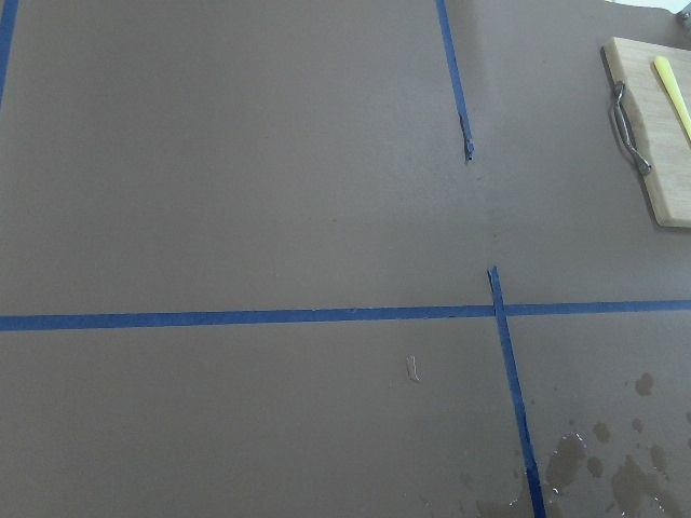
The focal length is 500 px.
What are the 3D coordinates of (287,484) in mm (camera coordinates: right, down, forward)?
(-40, 154, 347)

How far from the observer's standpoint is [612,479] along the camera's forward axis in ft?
1.369

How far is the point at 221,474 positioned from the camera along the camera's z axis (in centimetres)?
33.7

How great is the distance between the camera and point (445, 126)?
49.2cm

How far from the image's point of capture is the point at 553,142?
1.726 feet

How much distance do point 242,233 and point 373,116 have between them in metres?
0.174

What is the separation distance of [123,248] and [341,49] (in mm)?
280

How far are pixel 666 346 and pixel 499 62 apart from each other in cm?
33.6

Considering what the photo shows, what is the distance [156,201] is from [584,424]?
0.397 metres

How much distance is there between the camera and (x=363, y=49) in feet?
1.625

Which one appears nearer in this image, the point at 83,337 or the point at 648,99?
the point at 83,337

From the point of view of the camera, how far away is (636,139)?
0.554 meters

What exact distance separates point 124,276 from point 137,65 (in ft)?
0.609

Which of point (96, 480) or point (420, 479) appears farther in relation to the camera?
point (420, 479)

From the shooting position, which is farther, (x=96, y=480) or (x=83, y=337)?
(x=83, y=337)

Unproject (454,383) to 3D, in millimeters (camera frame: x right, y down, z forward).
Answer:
(87, 98, 406)

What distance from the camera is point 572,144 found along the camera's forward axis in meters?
0.534

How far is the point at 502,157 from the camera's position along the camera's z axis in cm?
50.0

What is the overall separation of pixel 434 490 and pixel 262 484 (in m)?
0.128

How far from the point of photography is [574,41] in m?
0.589

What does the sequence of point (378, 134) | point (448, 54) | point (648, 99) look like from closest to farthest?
point (378, 134), point (448, 54), point (648, 99)

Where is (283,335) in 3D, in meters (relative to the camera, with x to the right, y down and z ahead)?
(-0.047, 0.055, 0.380)

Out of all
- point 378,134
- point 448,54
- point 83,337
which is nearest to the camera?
point 83,337
